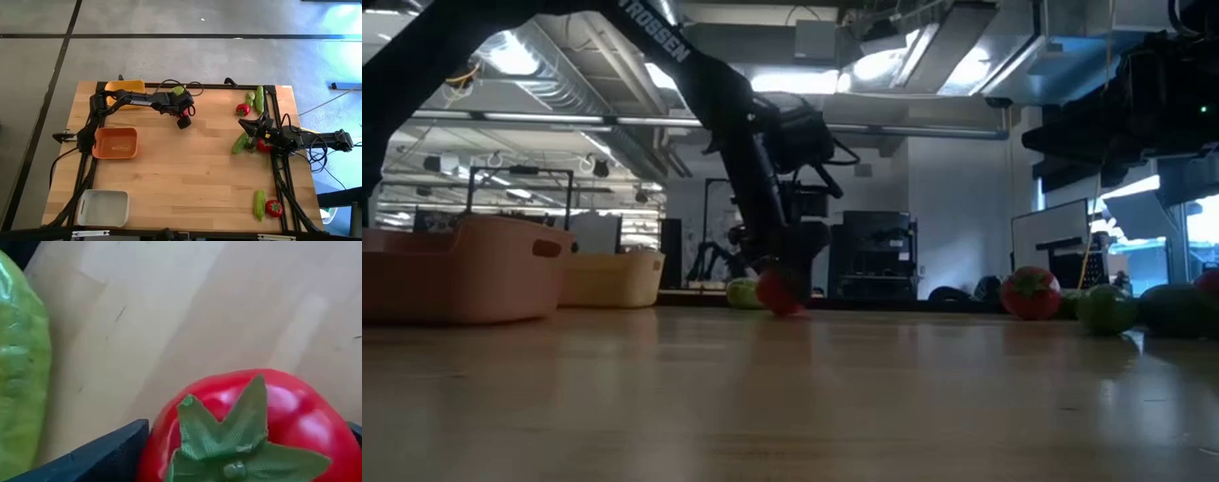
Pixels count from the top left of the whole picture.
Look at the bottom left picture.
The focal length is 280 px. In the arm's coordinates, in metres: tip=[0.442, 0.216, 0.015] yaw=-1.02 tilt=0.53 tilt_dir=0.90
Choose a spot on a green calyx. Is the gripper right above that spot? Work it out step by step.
Green calyx: pixel (233, 465)
Going straight down, the gripper lands at: (244, 434)
Offset right in the image ≈ 0.002 m
Offset up in the image ≈ -0.007 m
Image right, in the arm's axes = (cos(yaw), sin(yaw)) = (cos(-1.02), sin(-1.02)) = (0.523, -0.852)
Image up, in the arm's axes = (-sin(yaw), cos(yaw)) = (0.852, 0.523)
Move = offset right × image right + offset up × image up = 0.002 × (0.523, -0.852) + (-0.007) × (0.852, 0.523) = (-0.005, -0.005) m
New position = tip + move = (0.442, 0.216) + (-0.005, -0.005) = (0.437, 0.211) m
Distance to move = √((-0.005)² + (-0.005)²) = 0.007 m
Lined up (within 0.02 m)? 0.007 < 0.02, so yes
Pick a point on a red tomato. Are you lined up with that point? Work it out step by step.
Red tomato: pixel (252, 457)
Going straight down, the gripper lands at: (244, 434)
Offset right in the image ≈ 0.006 m
Offset up in the image ≈ -0.005 m
Image right, in the arm's axes = (cos(yaw), sin(yaw)) = (cos(-1.02), sin(-1.02)) = (0.523, -0.852)
Image up, in the arm's axes = (-sin(yaw), cos(yaw)) = (0.852, 0.523)
Move = offset right × image right + offset up × image up = 0.006 × (0.523, -0.852) + (-0.005) × (0.852, 0.523) = (-0.001, -0.008) m
New position = tip + move = (0.442, 0.216) + (-0.001, -0.008) = (0.441, 0.208) m
Distance to move = √((-0.001)² + (-0.008)²) = 0.008 m
Lined up (within 0.02 m)? 0.008 < 0.02, so yes
